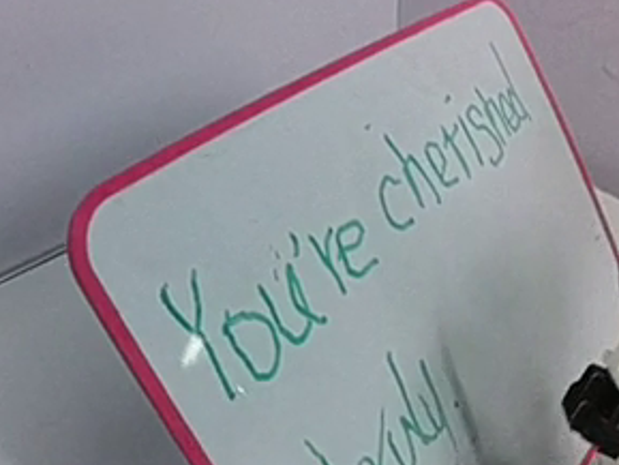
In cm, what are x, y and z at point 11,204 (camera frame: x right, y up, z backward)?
(-27.6, 2.9, -64.0)

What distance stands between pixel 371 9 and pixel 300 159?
0.613 meters

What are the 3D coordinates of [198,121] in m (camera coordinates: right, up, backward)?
(-0.116, 0.118, -0.756)

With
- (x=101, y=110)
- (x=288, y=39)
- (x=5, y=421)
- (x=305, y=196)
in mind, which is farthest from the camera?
(x=288, y=39)

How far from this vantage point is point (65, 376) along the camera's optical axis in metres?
0.515

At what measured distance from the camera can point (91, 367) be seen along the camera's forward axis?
1.717ft

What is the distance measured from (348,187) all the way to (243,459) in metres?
0.127

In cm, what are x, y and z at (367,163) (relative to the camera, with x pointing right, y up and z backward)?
(2.6, 3.1, -33.0)

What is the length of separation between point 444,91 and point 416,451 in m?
0.187

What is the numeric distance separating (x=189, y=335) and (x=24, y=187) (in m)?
0.454

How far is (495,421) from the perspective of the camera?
1.186ft

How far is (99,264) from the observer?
0.777ft

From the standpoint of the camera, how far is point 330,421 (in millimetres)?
289

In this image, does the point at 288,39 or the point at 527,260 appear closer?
the point at 527,260

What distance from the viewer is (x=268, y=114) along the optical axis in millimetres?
299

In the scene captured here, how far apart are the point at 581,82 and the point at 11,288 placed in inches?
23.90

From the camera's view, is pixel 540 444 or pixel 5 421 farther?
pixel 5 421

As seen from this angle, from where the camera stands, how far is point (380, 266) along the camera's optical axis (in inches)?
12.74

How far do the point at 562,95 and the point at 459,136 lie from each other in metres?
0.438

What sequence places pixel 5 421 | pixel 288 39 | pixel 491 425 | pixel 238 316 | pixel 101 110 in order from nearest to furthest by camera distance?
pixel 238 316 → pixel 491 425 → pixel 5 421 → pixel 101 110 → pixel 288 39

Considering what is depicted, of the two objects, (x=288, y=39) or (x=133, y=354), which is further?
(x=288, y=39)

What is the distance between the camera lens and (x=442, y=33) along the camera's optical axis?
0.394 metres

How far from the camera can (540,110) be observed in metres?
0.451
